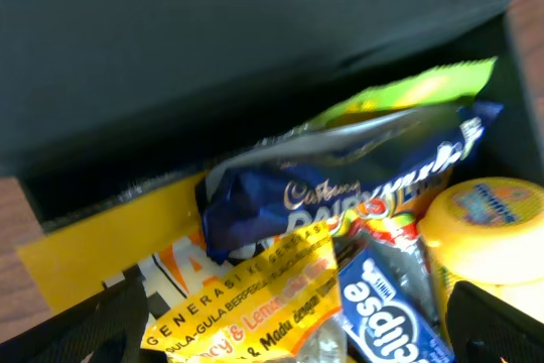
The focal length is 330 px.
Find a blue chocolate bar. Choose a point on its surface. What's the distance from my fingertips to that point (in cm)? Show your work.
Where the fingertips would meet: at (291, 298), depth ≈ 9.5 cm
Blue chocolate bar: at (391, 336), depth ≈ 16.0 cm
Forward = object depth − fingertip depth = 16.0 − 9.5 = 6.5 cm
Right of the fingertips ≈ 4.8 cm
Down from the fingertips ≈ 4.2 cm
Straight-line distance = √(forward² + right² + down²) = √(6.5² + 4.8² + 4.2²) = 9.1 cm
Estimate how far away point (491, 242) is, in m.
0.129
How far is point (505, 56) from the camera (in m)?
0.142
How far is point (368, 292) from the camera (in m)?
0.160
